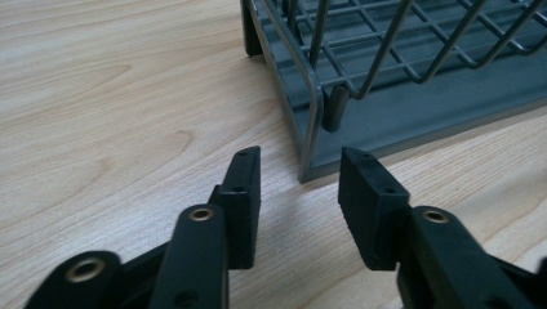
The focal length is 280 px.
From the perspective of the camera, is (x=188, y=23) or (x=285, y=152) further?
(x=188, y=23)

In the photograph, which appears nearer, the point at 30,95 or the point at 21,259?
the point at 21,259

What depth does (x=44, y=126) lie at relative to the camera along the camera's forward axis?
0.470 feet

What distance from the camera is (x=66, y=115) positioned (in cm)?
14.8

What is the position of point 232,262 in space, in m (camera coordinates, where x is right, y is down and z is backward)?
(-0.012, 0.030, -0.079)

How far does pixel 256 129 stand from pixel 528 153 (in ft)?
0.482

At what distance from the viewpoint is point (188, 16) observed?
0.193m

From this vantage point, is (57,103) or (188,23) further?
(188,23)

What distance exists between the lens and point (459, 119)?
0.472ft

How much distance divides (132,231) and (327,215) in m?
0.086

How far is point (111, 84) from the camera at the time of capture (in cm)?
15.9

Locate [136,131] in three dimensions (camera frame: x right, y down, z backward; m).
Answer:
(-0.071, -0.012, -0.145)

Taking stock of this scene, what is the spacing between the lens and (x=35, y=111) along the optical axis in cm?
14.8

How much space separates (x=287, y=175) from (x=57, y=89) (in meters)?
0.137

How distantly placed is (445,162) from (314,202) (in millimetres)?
74

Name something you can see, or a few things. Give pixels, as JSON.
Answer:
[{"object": "grid floor", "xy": [400, 39]}]

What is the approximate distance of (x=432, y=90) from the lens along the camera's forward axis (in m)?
0.150

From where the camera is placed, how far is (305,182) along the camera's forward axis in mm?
134
